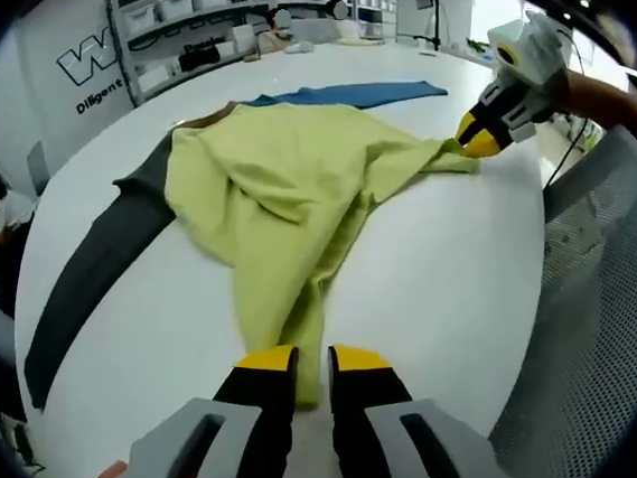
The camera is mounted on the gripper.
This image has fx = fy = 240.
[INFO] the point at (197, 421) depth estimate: 46 millimeters
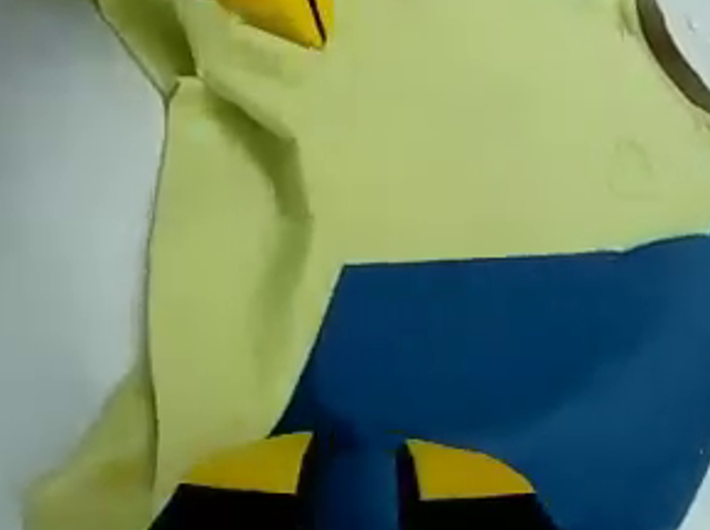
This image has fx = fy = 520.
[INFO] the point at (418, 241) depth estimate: 178 millimeters
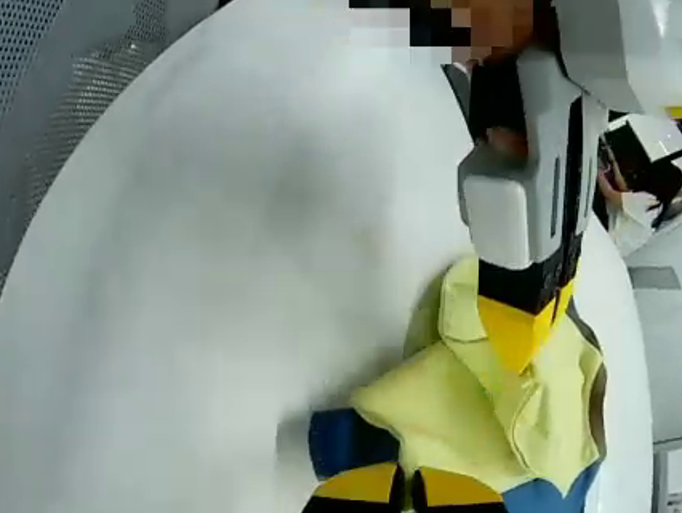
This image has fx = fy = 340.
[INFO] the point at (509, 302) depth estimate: 110 millimeters
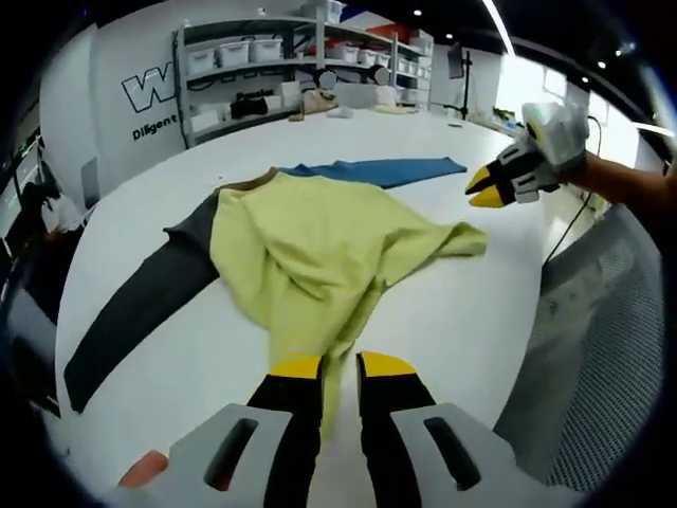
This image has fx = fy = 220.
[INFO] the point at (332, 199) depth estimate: 334 millimeters
